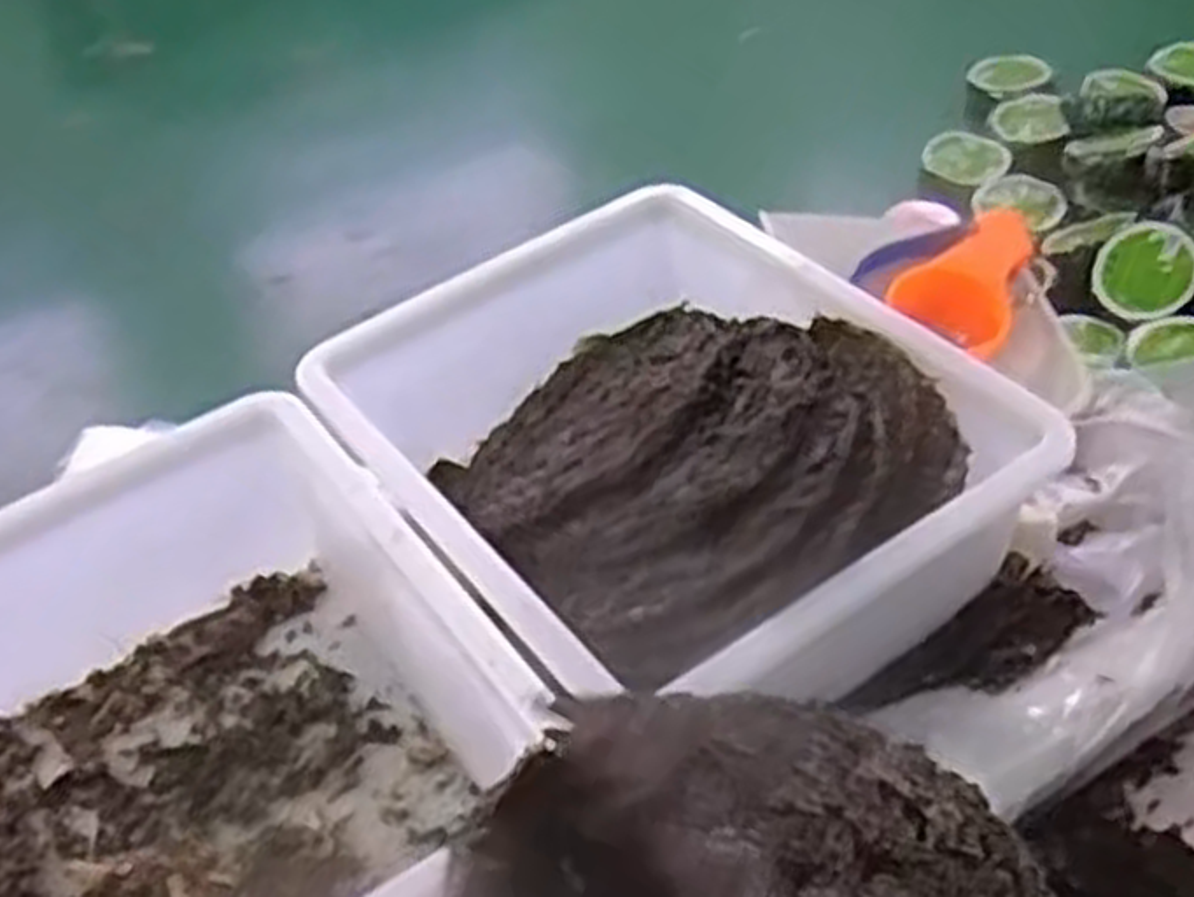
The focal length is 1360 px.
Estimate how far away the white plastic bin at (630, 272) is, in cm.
76.5
